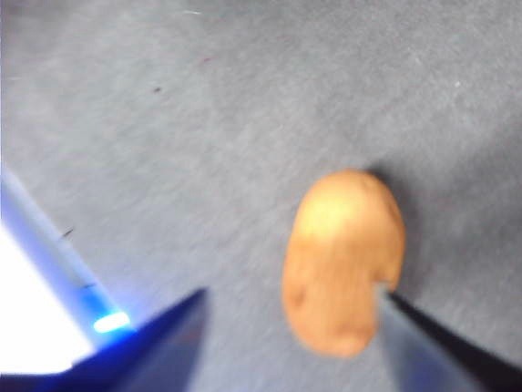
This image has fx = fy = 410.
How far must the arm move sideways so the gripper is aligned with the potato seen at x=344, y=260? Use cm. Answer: Right: 2.2 cm.
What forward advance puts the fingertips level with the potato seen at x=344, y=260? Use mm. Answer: About 56 mm.
